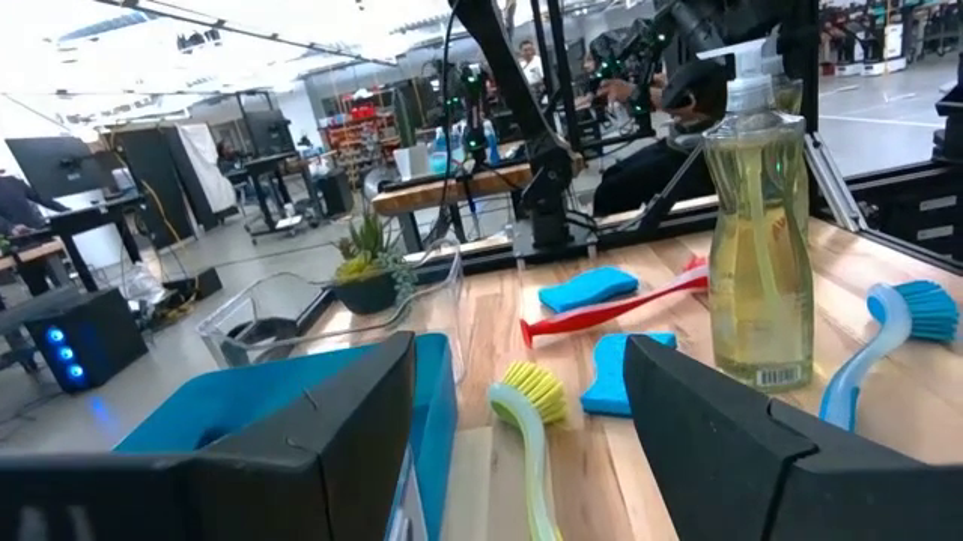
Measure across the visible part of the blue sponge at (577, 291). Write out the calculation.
Actual size ≈ 11.5 cm
Edges: (543, 302), (629, 275)
Size in the image = sqrt((629 - 543)^2 + (302 - 275)^2) = 90 px
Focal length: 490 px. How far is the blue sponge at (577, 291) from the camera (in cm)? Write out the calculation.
Depth = focal length * actual size / size in the image = 490 * 11.5 / 90 = 62.6 cm
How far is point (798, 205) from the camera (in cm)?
33.6
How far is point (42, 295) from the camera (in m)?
3.328
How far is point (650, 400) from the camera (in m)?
0.093
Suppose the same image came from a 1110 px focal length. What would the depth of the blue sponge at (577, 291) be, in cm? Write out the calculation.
Depth = focal length * actual size / size in the image = 1110 * 11.5 / 90 = 141.8 cm
